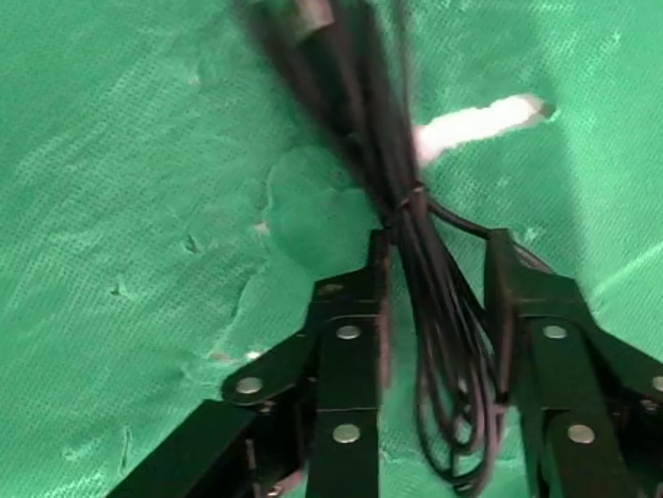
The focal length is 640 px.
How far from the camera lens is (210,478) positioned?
8.2cm

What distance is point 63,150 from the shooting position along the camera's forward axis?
0.500 feet

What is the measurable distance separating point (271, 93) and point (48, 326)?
0.077 metres

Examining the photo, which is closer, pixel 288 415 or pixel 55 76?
pixel 288 415

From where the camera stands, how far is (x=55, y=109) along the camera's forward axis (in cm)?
15.1

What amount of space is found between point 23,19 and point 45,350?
0.248 ft

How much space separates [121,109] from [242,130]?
27mm

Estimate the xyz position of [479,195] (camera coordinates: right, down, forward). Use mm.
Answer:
(39, -14, 165)

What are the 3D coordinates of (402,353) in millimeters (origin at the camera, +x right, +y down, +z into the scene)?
(17, 25, 152)

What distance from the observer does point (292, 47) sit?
0.501 feet

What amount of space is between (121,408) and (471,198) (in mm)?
103

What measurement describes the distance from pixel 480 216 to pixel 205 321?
75 mm

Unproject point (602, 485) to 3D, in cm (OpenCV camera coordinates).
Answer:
(3.3, 2.9, 7.3)

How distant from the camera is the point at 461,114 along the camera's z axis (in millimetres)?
161

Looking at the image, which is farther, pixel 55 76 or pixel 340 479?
pixel 55 76

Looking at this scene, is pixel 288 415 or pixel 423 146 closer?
pixel 288 415

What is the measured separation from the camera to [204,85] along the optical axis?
15.3 centimetres

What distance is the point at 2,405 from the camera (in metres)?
0.160

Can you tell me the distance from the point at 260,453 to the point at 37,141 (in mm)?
97

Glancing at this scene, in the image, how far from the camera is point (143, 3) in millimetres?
149

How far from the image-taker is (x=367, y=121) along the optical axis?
5.86 inches
